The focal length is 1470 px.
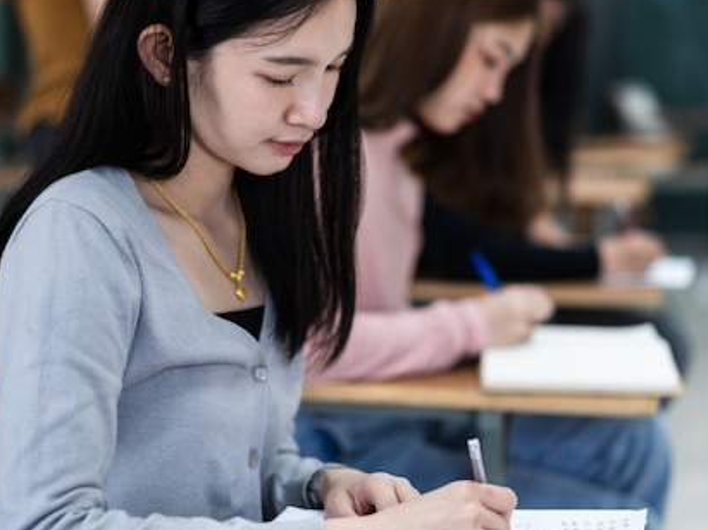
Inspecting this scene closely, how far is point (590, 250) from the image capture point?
2.84 metres

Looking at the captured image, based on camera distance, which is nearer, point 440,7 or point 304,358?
point 304,358

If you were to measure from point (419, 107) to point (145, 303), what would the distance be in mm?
1233

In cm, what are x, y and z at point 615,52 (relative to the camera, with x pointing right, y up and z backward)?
(136, 111, -764)

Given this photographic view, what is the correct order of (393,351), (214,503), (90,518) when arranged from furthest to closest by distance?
(393,351) > (214,503) > (90,518)

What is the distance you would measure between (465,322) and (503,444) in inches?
7.9

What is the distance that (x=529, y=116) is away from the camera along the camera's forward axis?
2.77 meters

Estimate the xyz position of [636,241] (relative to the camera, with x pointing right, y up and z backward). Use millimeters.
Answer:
(563, 46, -2927)

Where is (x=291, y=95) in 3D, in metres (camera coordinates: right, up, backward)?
(-0.05, 0.14, -1.22)

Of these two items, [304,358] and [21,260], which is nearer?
[21,260]

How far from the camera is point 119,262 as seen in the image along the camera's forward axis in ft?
3.77

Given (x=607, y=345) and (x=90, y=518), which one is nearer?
(x=90, y=518)

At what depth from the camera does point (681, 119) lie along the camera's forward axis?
6.81m

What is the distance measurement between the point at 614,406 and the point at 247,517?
75cm

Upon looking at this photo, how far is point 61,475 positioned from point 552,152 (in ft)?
8.16

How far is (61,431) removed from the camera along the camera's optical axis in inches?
41.3

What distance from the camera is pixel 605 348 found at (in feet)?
6.99

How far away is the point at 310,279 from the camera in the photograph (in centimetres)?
141

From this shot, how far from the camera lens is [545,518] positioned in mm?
1226

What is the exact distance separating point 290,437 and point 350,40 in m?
0.42

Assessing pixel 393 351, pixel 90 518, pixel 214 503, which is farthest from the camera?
pixel 393 351

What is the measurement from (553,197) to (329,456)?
5.92 feet

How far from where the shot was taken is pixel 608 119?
24.3ft
